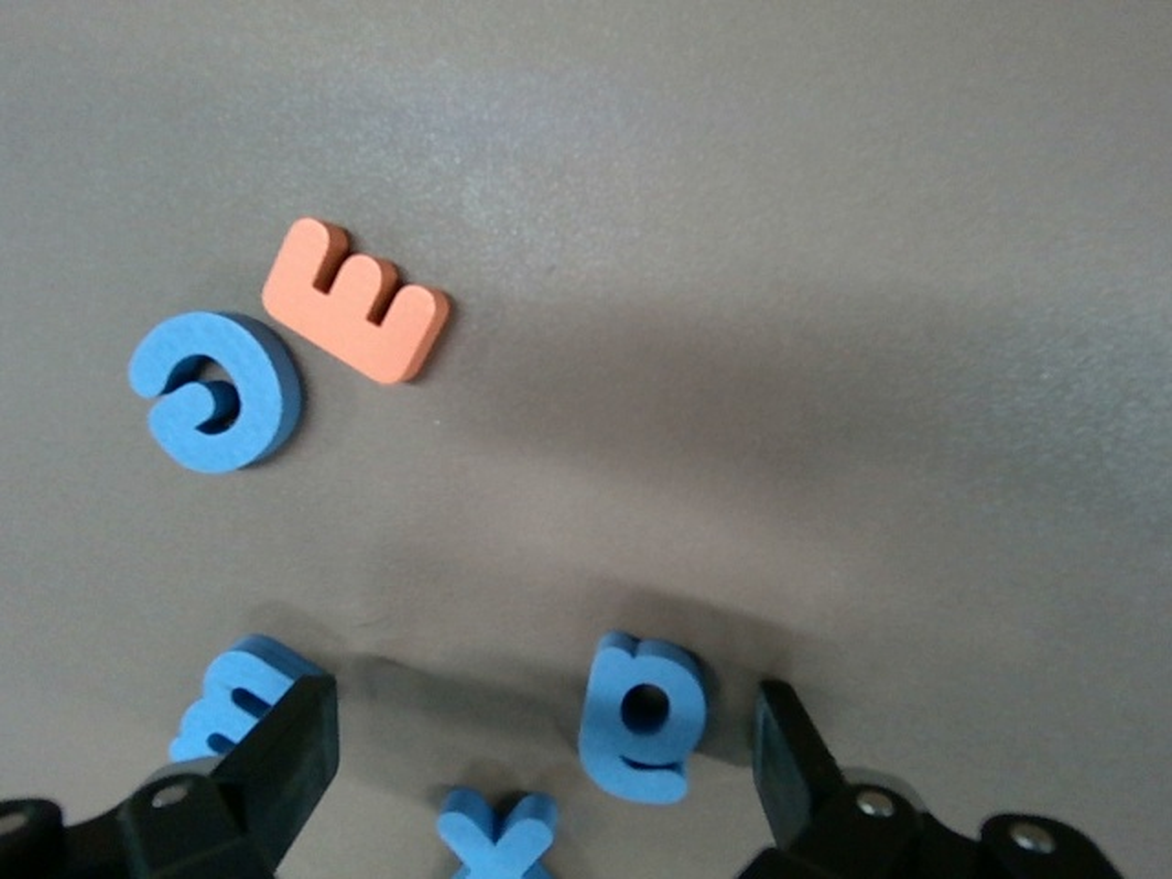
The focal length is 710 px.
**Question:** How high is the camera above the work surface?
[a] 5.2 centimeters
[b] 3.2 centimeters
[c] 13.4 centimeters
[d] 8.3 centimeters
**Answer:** c

